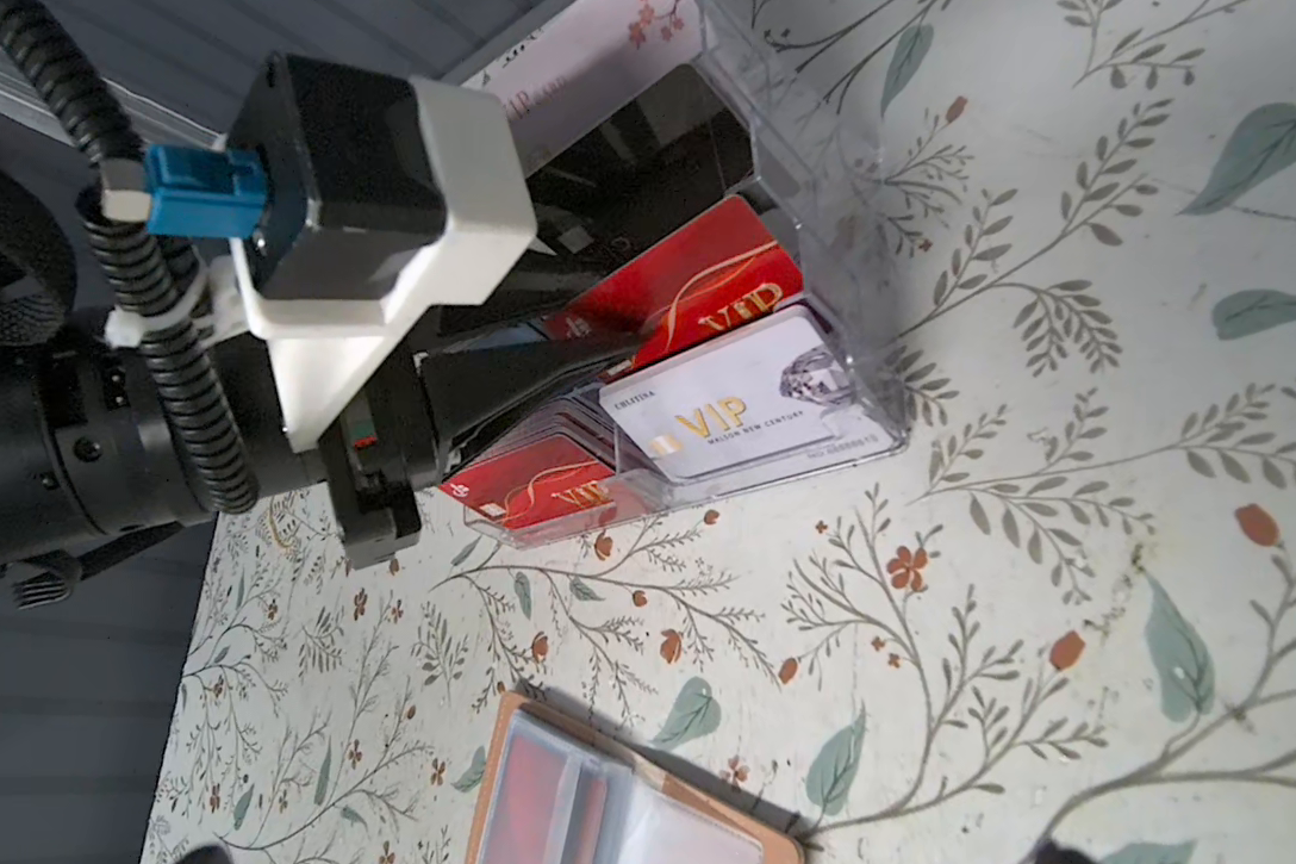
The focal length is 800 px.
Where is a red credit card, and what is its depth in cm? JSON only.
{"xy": [715, 278], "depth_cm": 24.4}
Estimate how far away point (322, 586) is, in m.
0.520
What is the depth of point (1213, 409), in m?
0.195
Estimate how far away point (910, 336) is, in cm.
26.0
